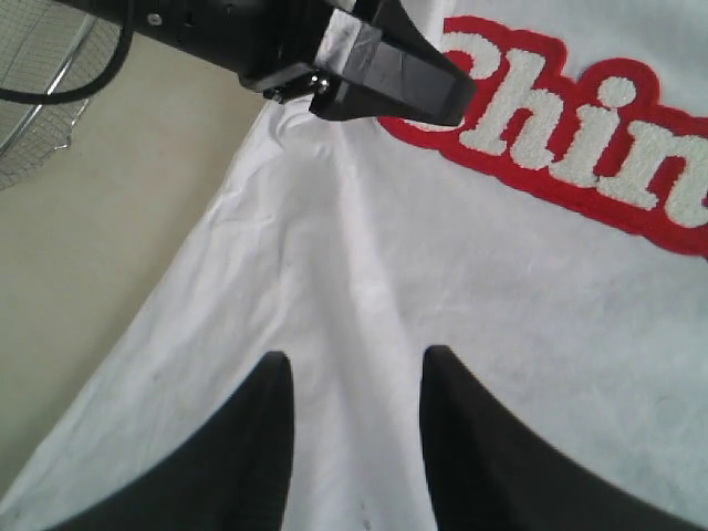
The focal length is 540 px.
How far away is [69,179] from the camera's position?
42.6 cm

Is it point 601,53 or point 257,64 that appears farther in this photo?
point 601,53

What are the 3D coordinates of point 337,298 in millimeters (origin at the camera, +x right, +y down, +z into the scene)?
(-7, 33, 306)

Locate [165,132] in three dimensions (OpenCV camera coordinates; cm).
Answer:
(-13.8, -8.0, 40.7)

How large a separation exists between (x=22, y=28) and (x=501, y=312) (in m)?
0.471

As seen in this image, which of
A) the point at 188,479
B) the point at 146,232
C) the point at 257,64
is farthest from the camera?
the point at 146,232

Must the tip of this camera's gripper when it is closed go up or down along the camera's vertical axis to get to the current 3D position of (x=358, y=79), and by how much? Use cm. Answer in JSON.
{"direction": "up", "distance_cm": 9.5}

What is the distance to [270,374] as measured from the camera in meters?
0.102

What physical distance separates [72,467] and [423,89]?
0.297 metres

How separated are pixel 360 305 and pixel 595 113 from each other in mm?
161

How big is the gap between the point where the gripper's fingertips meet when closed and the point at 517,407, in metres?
0.163

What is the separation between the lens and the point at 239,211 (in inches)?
13.55

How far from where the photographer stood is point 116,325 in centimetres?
36.1

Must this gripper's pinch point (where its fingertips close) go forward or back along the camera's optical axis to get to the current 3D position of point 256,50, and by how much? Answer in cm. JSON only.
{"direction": "forward", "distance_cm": 9.9}

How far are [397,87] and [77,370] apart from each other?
28.5 cm

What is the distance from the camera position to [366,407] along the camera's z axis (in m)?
0.280

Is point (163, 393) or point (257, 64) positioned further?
point (163, 393)

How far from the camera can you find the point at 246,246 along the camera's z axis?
334 mm

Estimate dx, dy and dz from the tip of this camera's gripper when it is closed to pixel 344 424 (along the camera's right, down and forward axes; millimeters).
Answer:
(-5, 61, 162)

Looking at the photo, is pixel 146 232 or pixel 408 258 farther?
pixel 146 232

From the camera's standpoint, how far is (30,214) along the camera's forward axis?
16.90 inches

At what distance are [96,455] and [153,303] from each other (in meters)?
0.093

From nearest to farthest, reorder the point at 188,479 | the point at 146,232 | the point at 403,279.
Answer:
1. the point at 188,479
2. the point at 403,279
3. the point at 146,232

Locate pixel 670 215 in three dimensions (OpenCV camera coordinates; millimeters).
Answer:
(151, -12, 260)

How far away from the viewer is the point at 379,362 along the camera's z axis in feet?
0.937

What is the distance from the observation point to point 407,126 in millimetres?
325

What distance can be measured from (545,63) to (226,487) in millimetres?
299
